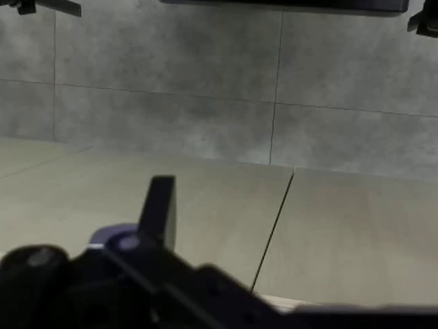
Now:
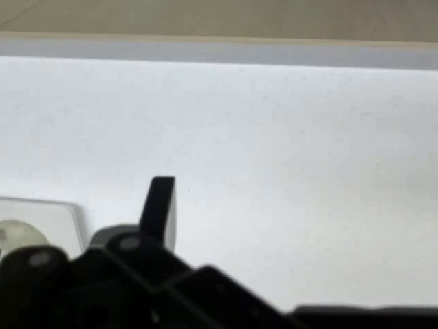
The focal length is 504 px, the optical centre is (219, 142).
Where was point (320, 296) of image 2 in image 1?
out of view
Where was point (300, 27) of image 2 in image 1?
hidden
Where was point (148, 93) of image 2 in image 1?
out of view
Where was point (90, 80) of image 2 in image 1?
out of view
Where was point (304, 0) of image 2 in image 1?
hidden
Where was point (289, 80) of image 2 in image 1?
hidden
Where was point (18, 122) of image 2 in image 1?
out of view
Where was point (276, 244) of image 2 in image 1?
out of view
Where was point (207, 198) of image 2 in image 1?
out of view
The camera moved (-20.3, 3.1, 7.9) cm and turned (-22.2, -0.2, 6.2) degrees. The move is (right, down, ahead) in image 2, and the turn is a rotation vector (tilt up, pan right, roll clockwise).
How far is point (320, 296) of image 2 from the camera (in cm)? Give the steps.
Match in image 1: out of view, so can't triangulate
Depth ≈ 51.7 cm
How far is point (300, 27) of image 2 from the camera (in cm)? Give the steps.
Match in image 1: hidden, so can't triangulate
Depth ≈ 51.6 cm
